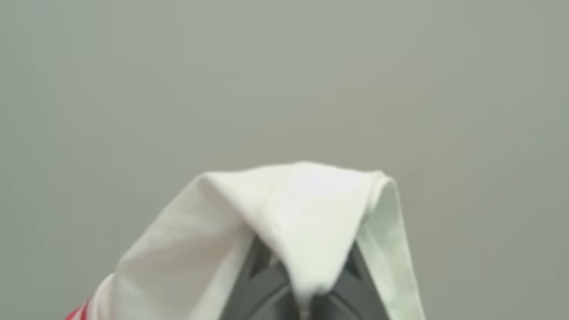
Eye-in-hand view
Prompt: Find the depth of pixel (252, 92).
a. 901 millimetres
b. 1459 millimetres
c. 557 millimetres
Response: c.

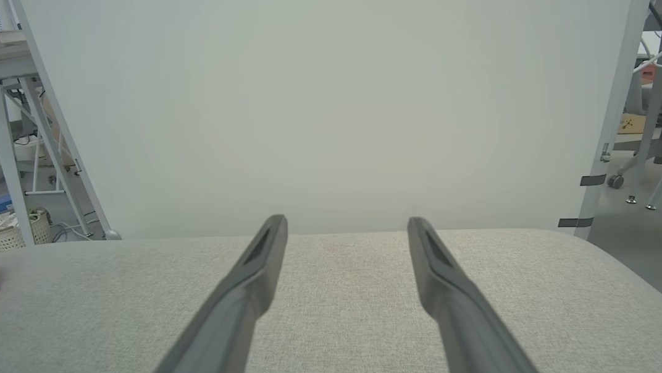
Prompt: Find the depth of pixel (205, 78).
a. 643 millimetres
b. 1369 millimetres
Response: a.

